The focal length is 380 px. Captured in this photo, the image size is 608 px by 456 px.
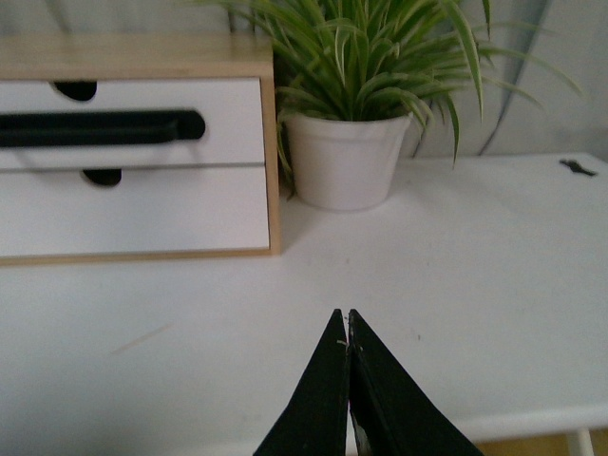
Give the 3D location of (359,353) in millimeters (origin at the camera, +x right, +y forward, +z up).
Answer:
(12, 80, -26)

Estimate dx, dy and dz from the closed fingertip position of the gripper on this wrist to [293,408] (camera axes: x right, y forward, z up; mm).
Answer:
(-10, -35, -8)

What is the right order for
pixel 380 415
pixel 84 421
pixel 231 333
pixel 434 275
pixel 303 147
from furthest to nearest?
pixel 303 147 > pixel 434 275 > pixel 231 333 > pixel 84 421 > pixel 380 415

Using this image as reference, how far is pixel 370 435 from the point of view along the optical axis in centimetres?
7.2

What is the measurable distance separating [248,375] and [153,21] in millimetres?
482

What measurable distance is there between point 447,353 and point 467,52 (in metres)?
0.275

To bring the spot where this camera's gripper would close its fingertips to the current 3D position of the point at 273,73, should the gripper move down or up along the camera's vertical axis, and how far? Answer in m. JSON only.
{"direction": "up", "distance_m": 0.160}

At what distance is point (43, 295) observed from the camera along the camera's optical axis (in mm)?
389

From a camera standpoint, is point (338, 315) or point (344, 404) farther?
point (338, 315)

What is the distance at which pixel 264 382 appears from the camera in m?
0.303

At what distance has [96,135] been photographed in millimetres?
316

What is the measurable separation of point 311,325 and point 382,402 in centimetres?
29.3

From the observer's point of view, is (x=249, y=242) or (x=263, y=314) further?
(x=249, y=242)

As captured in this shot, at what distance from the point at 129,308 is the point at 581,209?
0.600 m

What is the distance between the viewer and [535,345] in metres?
0.333

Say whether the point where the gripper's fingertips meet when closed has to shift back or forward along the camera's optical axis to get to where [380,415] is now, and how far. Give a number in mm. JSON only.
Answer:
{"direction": "back", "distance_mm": 35}

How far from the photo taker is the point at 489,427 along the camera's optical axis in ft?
0.888

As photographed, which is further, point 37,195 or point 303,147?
point 303,147

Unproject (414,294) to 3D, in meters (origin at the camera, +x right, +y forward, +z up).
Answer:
(0.113, 0.389, -0.063)

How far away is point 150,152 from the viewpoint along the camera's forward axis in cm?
35.4

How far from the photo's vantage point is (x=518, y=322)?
0.355 m

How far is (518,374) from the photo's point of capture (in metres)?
0.308

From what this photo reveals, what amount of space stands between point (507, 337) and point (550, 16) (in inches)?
19.67

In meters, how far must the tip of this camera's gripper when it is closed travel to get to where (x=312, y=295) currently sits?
0.290

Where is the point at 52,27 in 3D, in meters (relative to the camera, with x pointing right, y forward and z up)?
(-0.341, 0.509, 0.279)

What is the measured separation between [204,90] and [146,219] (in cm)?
15.5

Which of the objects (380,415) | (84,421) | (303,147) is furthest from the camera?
(303,147)
